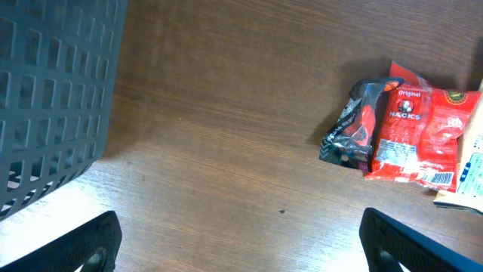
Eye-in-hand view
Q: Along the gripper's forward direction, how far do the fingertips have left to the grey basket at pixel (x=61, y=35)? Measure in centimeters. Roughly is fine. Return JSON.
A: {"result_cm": 17}
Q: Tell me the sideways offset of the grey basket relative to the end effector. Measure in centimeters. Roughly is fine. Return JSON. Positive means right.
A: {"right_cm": -17}
